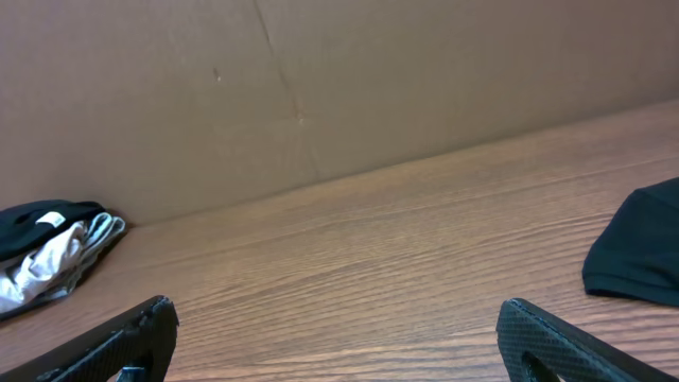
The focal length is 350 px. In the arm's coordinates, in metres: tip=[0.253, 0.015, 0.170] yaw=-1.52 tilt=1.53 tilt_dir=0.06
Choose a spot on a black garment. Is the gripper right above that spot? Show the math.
Black garment: pixel (630, 270)
Spot straight below the gripper: below the image
Offset right in the image ≈ 0.203 m
Offset up in the image ≈ 0.157 m
Image right, in the arm's axes = (cos(yaw), sin(yaw)) = (cos(-1.52), sin(-1.52)) = (0.051, -0.999)
Image up, in the arm's axes = (-sin(yaw), cos(yaw)) = (0.999, 0.051)
Move = offset right · image right + offset up · image up = 0.203 · (0.051, -0.999) + 0.157 · (0.999, 0.051) = (0.167, -0.195) m
Goal = tip + move = (0.253, 0.015) + (0.167, -0.195) = (0.420, -0.180) m
Length of the move = √(0.167² + (-0.195)²) = 0.257 m
Lined up (within 0.02 m)? 0.257 ≥ 0.02, so no
